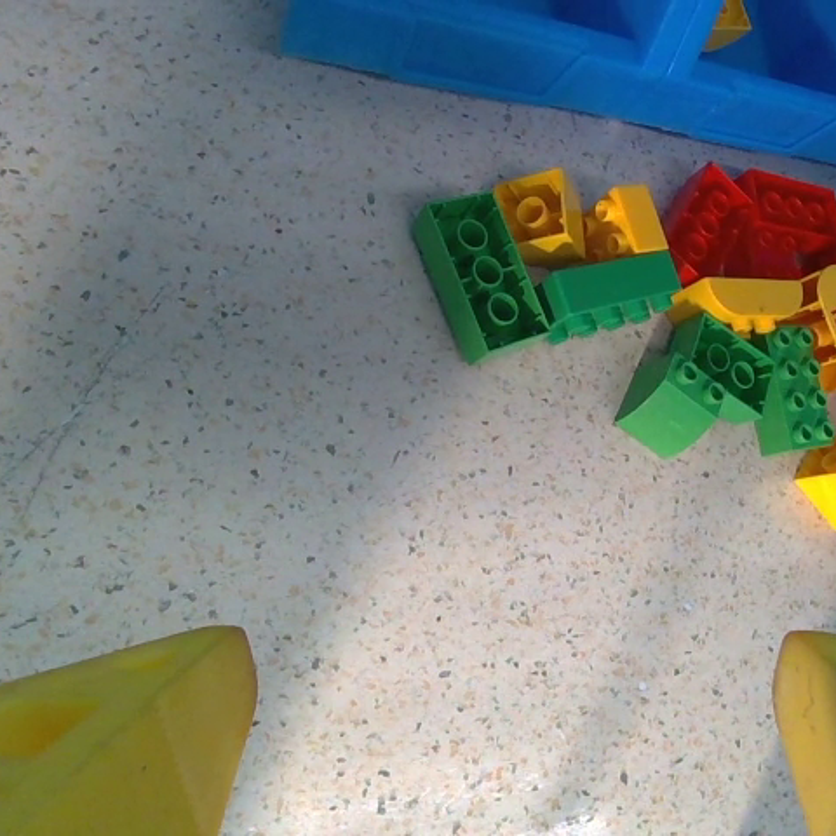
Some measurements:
the green lego @ (465, 244) width estimate	3.7 cm
longest extent of the green lego @ (465, 244)	6.3 cm
the green lego @ (465, 244) observed depth	26.5 cm
distance from camera to the green brick @ (795, 422)	33.2 cm
